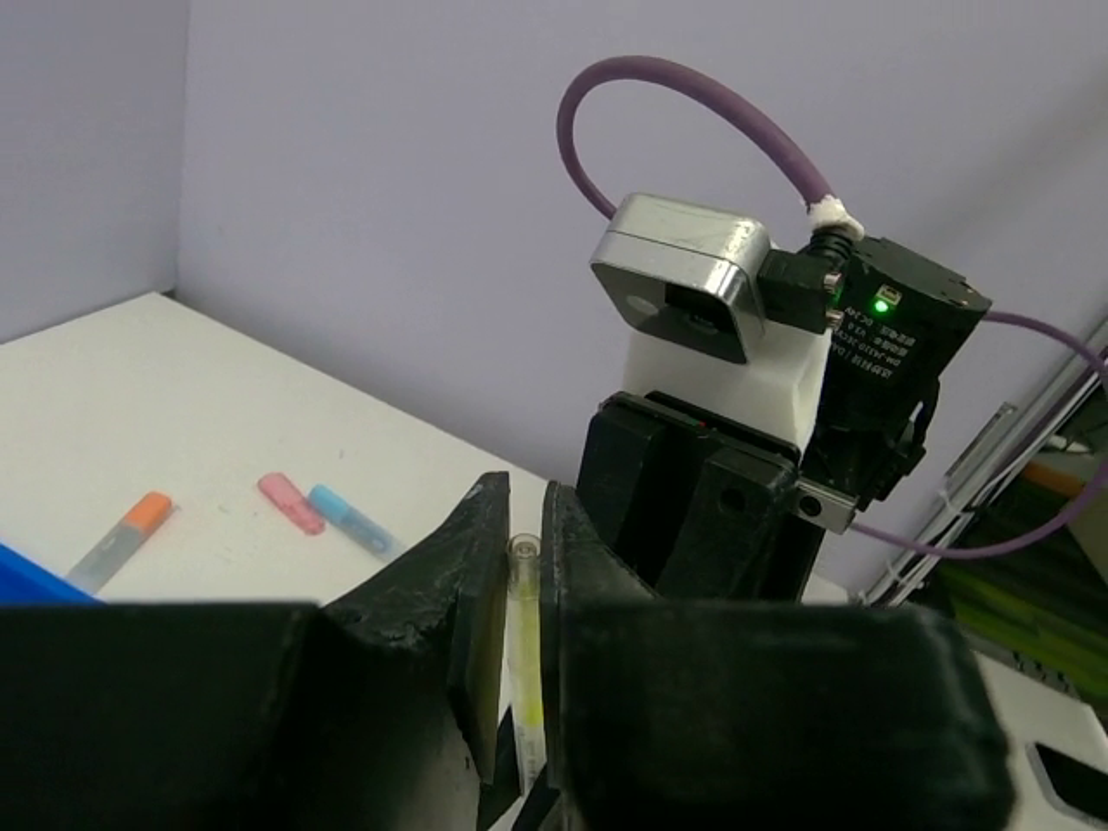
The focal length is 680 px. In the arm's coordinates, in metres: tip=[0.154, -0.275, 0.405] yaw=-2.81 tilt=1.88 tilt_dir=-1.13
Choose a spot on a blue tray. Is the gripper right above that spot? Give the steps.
Blue tray: at (25, 584)
Where the gripper would land: below the image
Error right in the image ≈ -0.243 m
Error up in the image ≈ 0.187 m
Image right, in the arm's axes = (cos(yaw), sin(yaw)) = (cos(-2.81), sin(-2.81)) = (-0.946, -0.326)
Image up, in the arm's axes = (-sin(yaw), cos(yaw)) = (0.326, -0.946)
Move = error right · image right + error up · image up = -0.243 · (-0.946, -0.326) + 0.187 · (0.326, -0.946) = (0.291, -0.098) m
Target = tip + move = (0.154, -0.275) + (0.291, -0.098) = (0.445, -0.373) m
Distance to move = √(0.291² + (-0.098)²) = 0.307 m
Lined up (within 0.02 m)? 0.307 ≥ 0.02, so no
